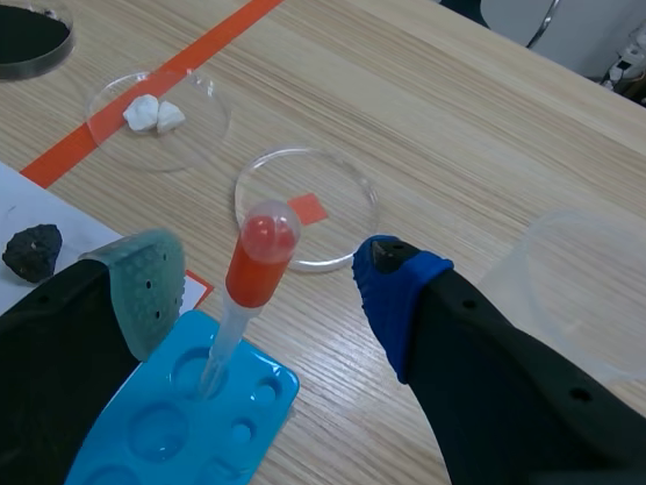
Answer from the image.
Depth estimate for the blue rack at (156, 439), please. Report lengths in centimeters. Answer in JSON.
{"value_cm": 14}
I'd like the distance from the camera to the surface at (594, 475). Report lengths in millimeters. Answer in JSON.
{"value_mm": 55}
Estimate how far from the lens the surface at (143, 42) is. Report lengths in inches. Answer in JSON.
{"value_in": 13}
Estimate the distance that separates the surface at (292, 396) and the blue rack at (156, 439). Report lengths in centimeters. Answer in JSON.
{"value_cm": 5}
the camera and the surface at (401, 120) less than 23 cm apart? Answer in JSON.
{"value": false}
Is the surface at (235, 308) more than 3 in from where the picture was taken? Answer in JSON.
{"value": true}
